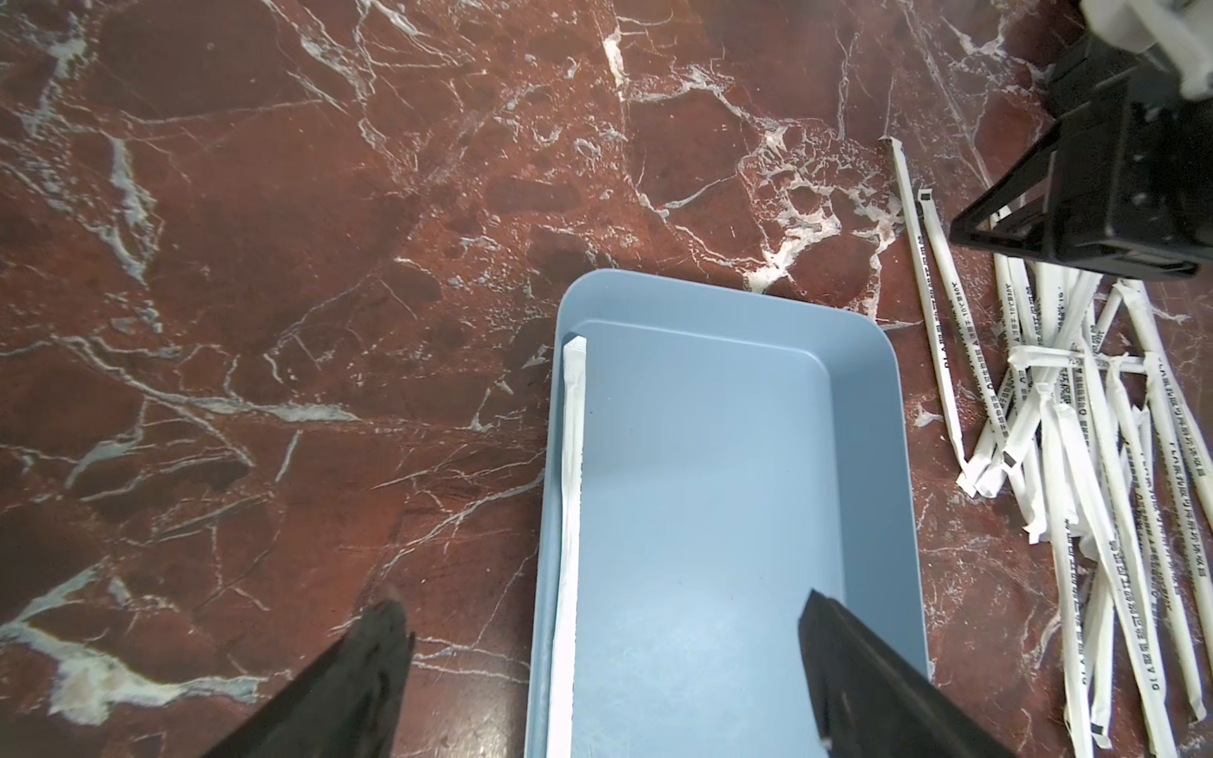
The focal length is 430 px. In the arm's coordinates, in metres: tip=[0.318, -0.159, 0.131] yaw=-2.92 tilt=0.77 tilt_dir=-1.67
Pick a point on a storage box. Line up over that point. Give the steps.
Storage box: pixel (708, 460)
Going straight down, the gripper lands at: (540, 556)
Offset right in the picture: about 0.089 m
Offset up in the picture: about 0.040 m
Picture right, in the arm's axes = (cos(yaw), sin(yaw)) = (cos(-2.92), sin(-2.92)) = (-0.976, -0.220)
Picture up, in the arm's axes = (-sin(yaw), cos(yaw)) = (0.220, -0.976)
Move = offset right * picture right + offset up * picture up = 0.089 * (-0.976, -0.220) + 0.040 * (0.220, -0.976) = (-0.078, -0.059) m
Goal = tip + move = (0.318, -0.159) + (-0.078, -0.059) = (0.240, -0.218) m
Length of the move = sqrt((-0.078)^2 + (-0.059)^2) = 0.098 m
Lined up before moving (within 0.02 m)? 0.098 >= 0.02, so no
